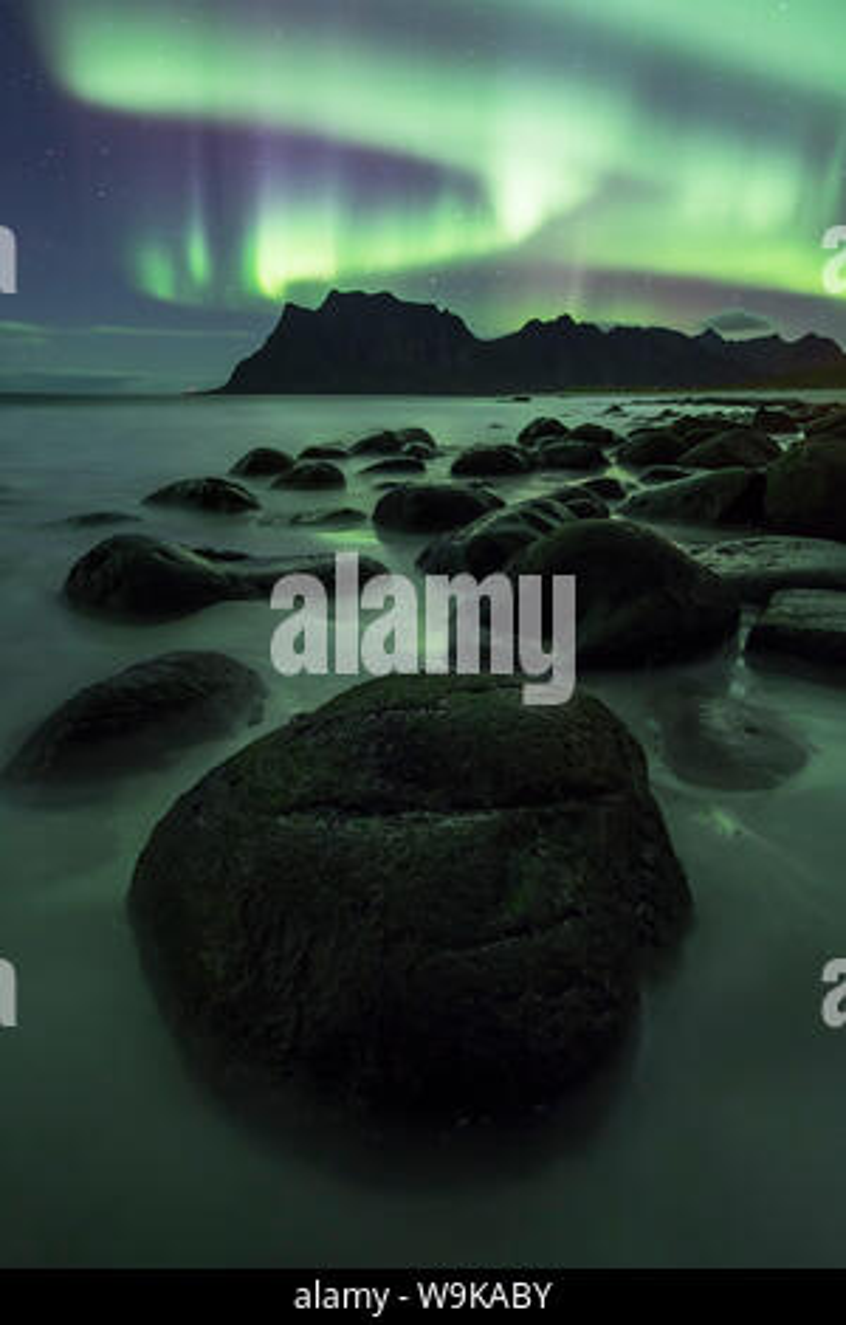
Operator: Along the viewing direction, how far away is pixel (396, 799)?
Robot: 6.1 ft
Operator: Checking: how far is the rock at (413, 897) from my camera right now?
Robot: 5.5 ft
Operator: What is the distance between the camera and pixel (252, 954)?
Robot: 5.7 ft
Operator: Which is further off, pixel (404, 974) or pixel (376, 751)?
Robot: pixel (376, 751)
